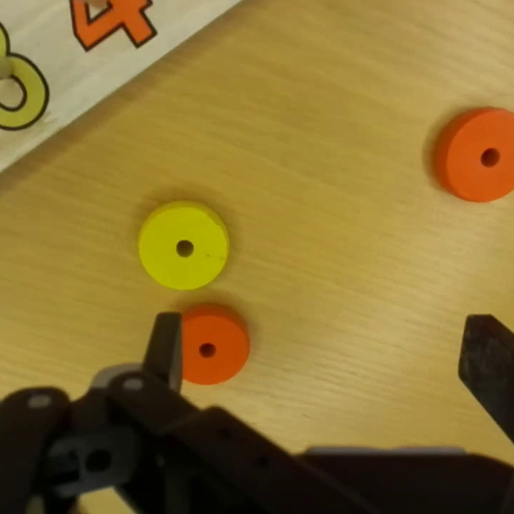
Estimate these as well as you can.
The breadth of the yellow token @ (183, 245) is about 1.4 in.
